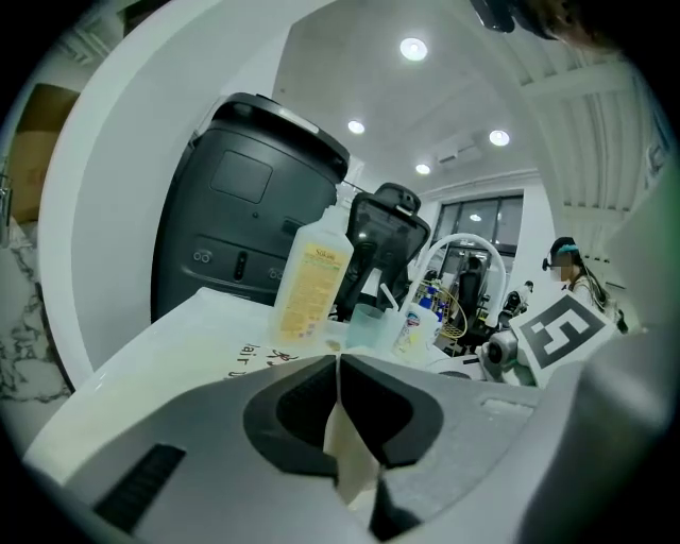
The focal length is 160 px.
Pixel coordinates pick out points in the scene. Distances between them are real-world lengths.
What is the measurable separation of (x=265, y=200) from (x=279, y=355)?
41.6 centimetres

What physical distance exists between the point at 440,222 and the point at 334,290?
23.534 ft

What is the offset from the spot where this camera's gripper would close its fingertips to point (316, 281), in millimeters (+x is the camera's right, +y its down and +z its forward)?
(-45, -42, 148)

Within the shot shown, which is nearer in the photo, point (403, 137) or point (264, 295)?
point (264, 295)

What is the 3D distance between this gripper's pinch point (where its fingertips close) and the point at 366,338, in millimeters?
251

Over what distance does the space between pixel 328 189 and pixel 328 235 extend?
1.271ft

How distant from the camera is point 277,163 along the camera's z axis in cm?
41.3

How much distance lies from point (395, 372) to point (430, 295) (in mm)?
361

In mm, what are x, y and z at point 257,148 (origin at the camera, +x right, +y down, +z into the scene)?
(-237, -369, 370)

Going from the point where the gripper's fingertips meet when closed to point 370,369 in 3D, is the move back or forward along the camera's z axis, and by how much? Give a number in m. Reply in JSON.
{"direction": "back", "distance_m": 0.026}

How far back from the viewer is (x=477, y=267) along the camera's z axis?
1267 mm

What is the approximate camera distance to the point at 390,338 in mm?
360

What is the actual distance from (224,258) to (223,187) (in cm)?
20.4

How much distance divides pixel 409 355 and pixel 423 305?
13.3cm

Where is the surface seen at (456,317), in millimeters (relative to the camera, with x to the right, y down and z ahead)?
(1155, 424, 1349)

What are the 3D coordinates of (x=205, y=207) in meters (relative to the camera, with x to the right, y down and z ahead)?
(-0.368, -0.184, 0.353)

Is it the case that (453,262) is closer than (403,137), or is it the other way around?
(403,137)

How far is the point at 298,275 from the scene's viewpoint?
0.245 m

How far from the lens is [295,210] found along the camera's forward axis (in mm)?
487

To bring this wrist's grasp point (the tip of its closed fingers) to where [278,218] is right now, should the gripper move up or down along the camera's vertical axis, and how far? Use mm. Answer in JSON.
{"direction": "up", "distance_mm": 225}

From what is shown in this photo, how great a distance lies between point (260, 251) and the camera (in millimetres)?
461

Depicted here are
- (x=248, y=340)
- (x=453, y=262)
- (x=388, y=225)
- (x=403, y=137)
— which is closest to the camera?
(x=248, y=340)

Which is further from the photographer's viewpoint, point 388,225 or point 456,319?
point 456,319

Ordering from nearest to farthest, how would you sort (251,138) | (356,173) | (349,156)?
(251,138)
(349,156)
(356,173)

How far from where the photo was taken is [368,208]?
32.51 inches

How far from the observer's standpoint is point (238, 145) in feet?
1.125

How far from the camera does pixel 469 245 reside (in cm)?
445.5
